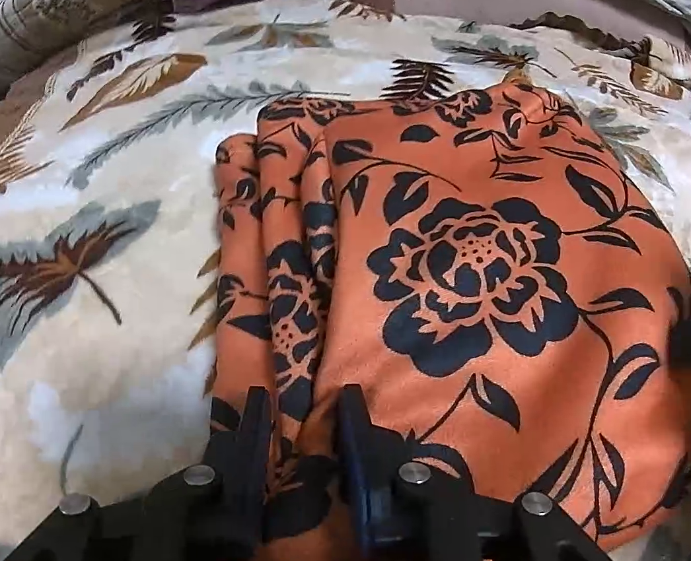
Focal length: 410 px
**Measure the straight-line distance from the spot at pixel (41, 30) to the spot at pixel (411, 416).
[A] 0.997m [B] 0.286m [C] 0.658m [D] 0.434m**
C

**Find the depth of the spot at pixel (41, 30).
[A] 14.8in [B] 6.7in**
A

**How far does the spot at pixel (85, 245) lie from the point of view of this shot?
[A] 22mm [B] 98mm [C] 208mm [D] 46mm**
C

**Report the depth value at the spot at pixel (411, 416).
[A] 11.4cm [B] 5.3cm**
A

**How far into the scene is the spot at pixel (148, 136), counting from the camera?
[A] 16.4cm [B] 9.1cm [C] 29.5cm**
C

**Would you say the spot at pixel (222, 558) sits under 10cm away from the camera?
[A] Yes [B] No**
A

